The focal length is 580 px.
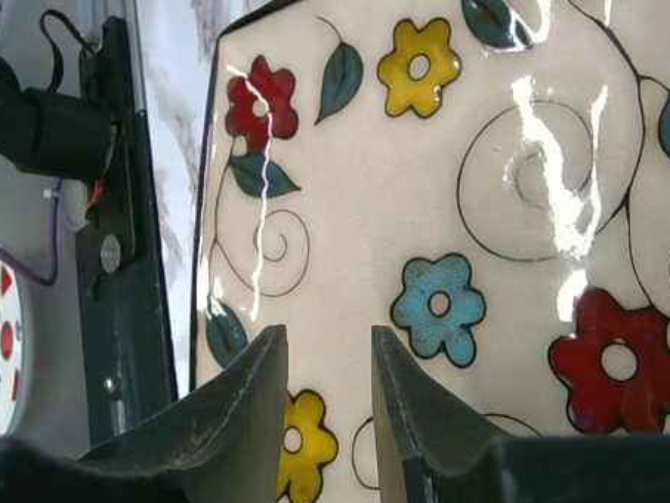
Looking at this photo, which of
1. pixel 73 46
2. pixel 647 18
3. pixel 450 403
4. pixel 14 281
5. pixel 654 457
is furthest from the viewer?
pixel 14 281

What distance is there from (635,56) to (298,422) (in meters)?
0.167

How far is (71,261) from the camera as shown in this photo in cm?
51.4

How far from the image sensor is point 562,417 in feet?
0.502

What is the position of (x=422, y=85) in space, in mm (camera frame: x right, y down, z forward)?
(29, -55, 194)

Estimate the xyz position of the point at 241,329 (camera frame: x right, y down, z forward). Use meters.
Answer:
(-0.039, 0.033, 0.247)

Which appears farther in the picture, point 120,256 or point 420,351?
point 120,256

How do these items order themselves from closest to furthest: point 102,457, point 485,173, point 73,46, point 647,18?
point 102,457 → point 647,18 → point 485,173 → point 73,46

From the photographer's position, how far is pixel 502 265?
170 millimetres

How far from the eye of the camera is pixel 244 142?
25.4 centimetres

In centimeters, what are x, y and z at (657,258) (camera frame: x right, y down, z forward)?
(7.7, 0.2, 13.6)

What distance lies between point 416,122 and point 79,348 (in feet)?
1.334

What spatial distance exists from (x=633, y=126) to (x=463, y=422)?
10.1 centimetres

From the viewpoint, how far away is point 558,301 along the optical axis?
156 millimetres

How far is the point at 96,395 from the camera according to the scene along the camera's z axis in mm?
466

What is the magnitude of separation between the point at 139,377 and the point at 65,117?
0.194m

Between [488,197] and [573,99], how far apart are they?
36 mm

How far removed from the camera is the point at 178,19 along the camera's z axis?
0.413m

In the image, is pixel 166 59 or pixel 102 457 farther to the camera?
pixel 166 59

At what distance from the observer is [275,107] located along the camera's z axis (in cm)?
24.6

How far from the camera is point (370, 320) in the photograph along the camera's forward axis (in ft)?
0.669

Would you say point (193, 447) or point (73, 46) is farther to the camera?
point (73, 46)
